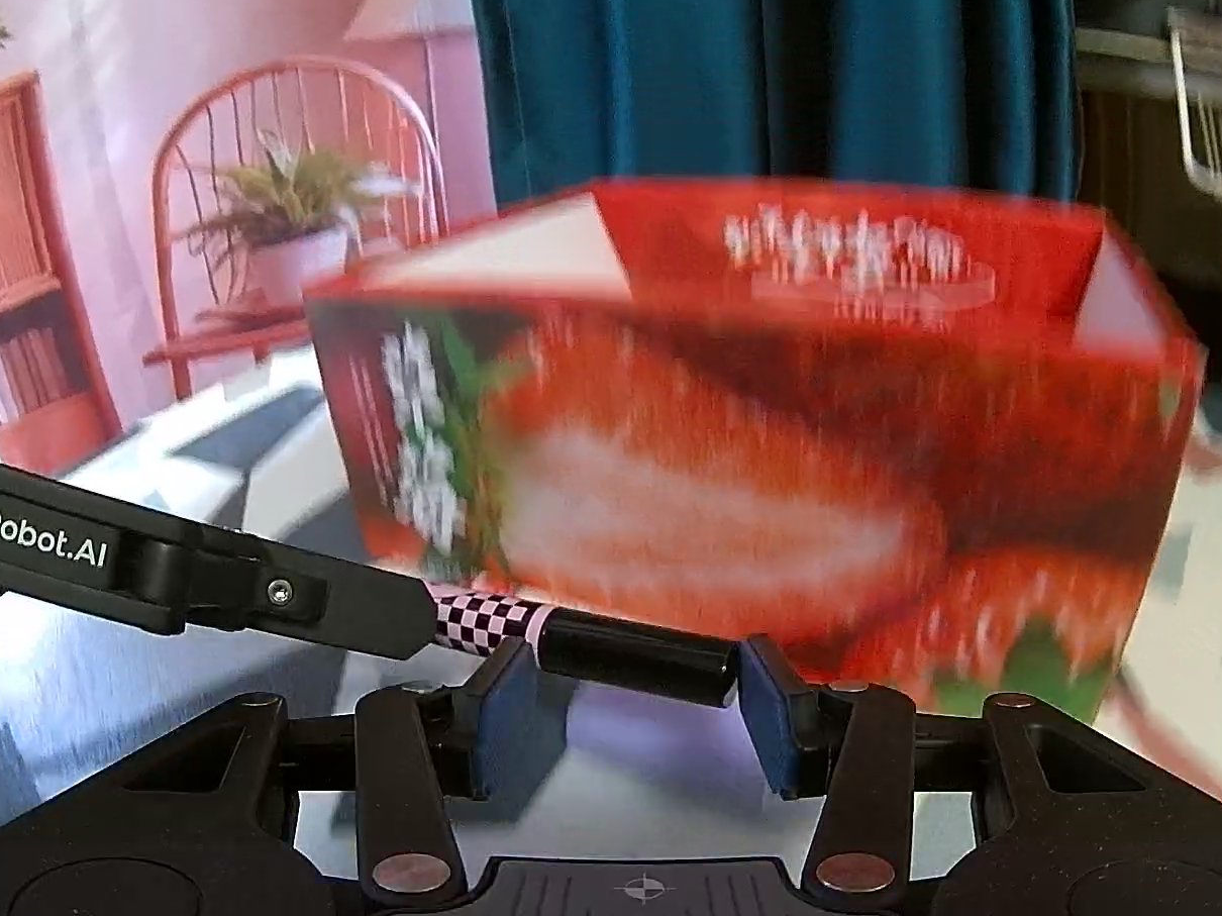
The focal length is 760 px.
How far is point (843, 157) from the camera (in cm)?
52.1
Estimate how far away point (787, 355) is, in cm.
18.7
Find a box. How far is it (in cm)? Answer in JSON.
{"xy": [886, 431], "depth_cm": 18.3}
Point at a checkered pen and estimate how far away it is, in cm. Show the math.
Location: (583, 645)
Opposite edges: (573, 678), (586, 613)
Size in pixels = √((586 − 573)² + (678 − 613)²) = 66 px
Physical size ≈ 1.4 cm
Depth = focal length × physical size / size in pixels = 760 × 1.4 / 66 = 16.1 cm
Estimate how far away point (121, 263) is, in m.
0.79
